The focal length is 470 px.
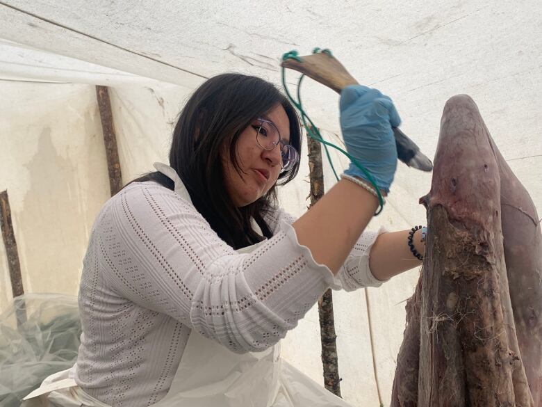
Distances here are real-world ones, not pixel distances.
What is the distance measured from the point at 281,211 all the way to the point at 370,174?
0.85 meters

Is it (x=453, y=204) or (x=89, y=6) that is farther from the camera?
(x=89, y=6)

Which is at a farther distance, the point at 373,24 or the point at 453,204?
the point at 373,24

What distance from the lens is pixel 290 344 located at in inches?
141

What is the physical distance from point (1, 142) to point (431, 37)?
3689mm

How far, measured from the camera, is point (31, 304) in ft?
10.4

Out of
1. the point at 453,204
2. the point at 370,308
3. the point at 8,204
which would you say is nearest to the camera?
the point at 453,204

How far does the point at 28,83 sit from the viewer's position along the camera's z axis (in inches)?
151

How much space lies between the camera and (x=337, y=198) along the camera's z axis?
0.82m

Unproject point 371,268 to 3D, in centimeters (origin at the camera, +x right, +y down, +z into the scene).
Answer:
(30, 19, 138)

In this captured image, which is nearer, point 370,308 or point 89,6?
point 89,6

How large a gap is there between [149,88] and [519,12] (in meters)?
3.12

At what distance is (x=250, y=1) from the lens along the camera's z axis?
130cm

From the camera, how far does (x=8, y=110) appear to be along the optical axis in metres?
3.84

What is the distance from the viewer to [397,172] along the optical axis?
200 centimetres

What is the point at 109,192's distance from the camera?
4.65m

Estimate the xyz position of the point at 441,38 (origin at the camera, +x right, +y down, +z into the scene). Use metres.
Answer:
(0.48, -0.46, 1.30)

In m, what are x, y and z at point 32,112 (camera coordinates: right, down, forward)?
(-2.06, -0.78, 4.02)

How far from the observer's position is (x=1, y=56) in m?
2.43

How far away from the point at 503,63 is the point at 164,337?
46.9 inches

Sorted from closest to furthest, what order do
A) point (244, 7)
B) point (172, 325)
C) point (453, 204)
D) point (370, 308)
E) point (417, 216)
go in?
point (453, 204) < point (172, 325) < point (244, 7) < point (417, 216) < point (370, 308)

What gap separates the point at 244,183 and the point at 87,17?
33.9 inches

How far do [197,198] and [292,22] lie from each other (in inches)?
23.1
